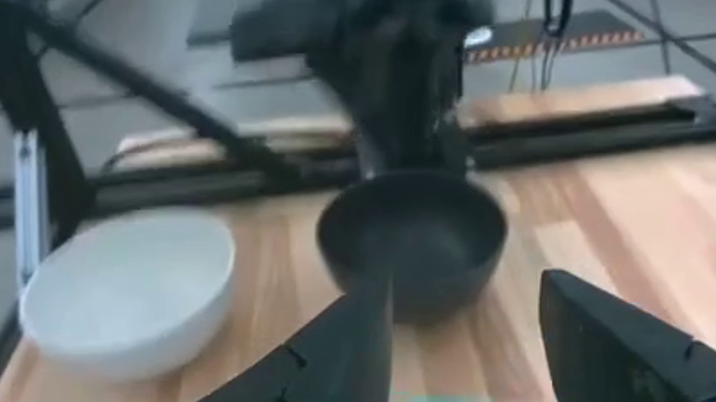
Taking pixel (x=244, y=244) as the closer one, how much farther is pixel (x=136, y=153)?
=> 5.4 inches
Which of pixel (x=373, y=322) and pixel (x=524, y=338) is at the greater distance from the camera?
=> Pixel (x=524, y=338)
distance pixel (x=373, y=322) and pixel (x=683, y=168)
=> 24.8 inches
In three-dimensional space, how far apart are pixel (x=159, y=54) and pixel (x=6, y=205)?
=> 111.2 inches
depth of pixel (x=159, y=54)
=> 128.3 inches
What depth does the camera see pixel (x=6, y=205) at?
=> 25.4 inches
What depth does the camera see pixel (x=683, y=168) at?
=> 23.7 inches
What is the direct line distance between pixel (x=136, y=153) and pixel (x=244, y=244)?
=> 8.9 inches
